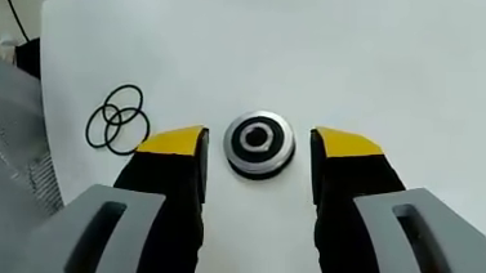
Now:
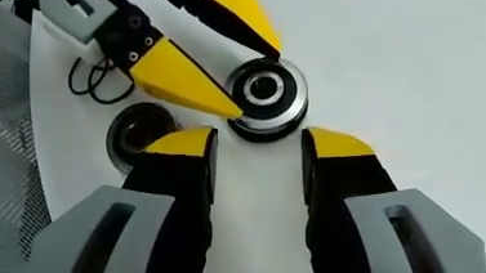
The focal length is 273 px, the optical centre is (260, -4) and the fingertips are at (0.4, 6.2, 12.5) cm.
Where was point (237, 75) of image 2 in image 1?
[234, 126]
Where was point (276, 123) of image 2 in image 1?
[268, 164]
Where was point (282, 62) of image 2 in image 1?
[272, 114]
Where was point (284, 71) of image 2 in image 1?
[273, 122]
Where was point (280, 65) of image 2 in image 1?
[270, 117]
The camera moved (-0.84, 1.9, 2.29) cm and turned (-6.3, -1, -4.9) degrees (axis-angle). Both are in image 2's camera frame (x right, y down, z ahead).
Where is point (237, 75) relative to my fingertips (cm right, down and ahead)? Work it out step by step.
In image 1: (234, 126)
Lens distortion: too large to triangulate
Depth by eye ≈ 13.4 cm
Right of the camera = (x − centre x) × depth / focal length = (237 − 260) × 13.4 / 273 = -1.1 cm
Down from the camera = (y − centre y) × depth / focal length = (75 − (-4)) × 13.4 / 273 = 3.9 cm
From the fingertips = (right, down, depth) − fingertips = (-1.1, 3.9, 13.4) − (0.4, 6.2, 12.5) = (-1.5, -2.3, 0.9) cm
If I closed now, would that point be between the fingertips? no
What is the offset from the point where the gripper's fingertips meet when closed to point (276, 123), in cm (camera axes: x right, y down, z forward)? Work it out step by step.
In image 1: (268, 164)
Lens distortion: too large to triangulate
Depth by eye ≈ 11.4 cm
Right of the camera ≈ 0.7 cm
Down from the camera ≈ 5.7 cm
From the fingertips = (right, down, depth) − fingertips = (0.7, 5.7, 11.4) − (0.4, 6.2, 12.5) = (0.3, -0.5, -1.1) cm
If I closed now, would that point be between the fingertips? yes
